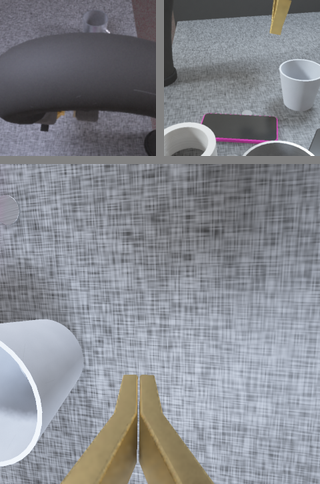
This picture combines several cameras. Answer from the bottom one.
1. Given 40 centimetres, is the coin @ 7,210 nearer the camera than that?
yes
2. What's the range from the camera to point 104,404, in cm? Number only.
26.3
3. Please give distance of the coin @ 7,210 from point 49,473. Report lengths in cm. Number only.
22.3
